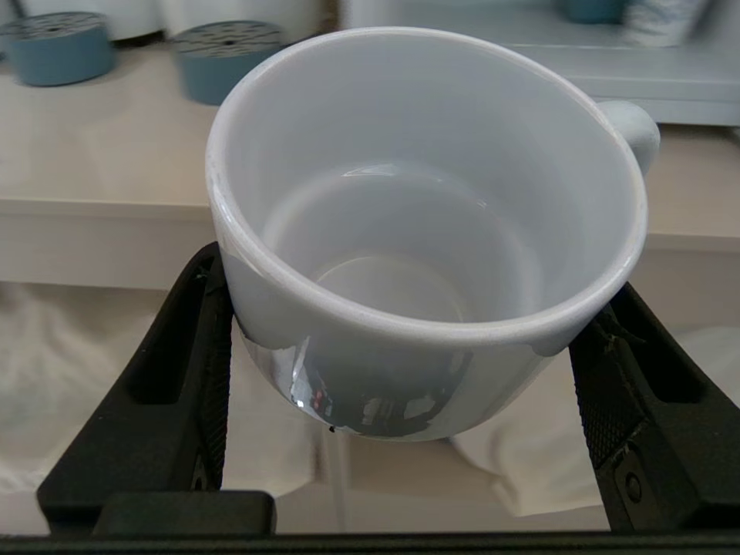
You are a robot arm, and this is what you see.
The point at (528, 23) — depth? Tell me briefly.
Measured from the camera, the point at (528, 23) is 50.0 centimetres away.

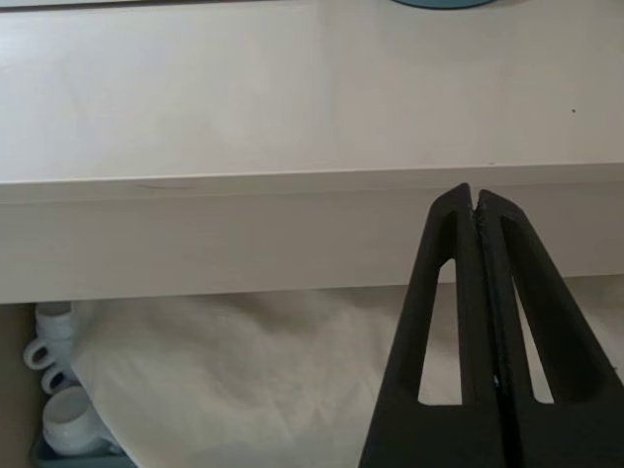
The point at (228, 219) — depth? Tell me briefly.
Measured from the camera, the point at (228, 219) is 38.8 centimetres away.

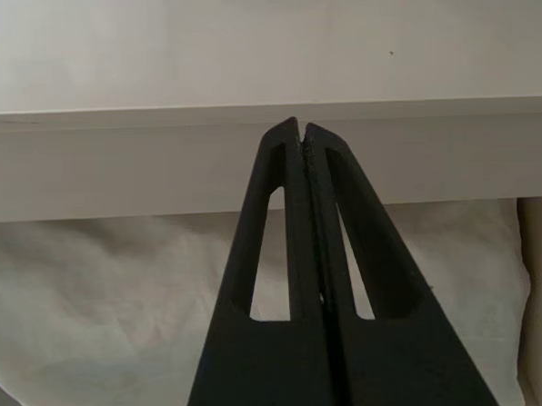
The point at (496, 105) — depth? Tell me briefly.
Measured from the camera, the point at (496, 105) is 38.1 centimetres away.

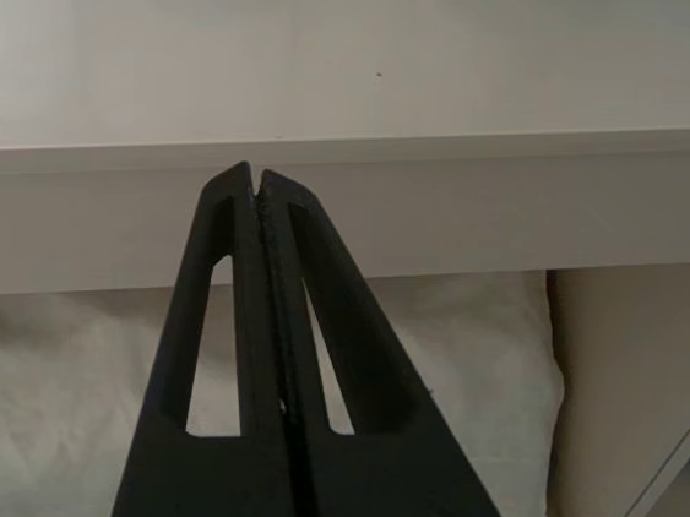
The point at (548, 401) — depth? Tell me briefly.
Measured from the camera, the point at (548, 401) is 76.6 centimetres away.

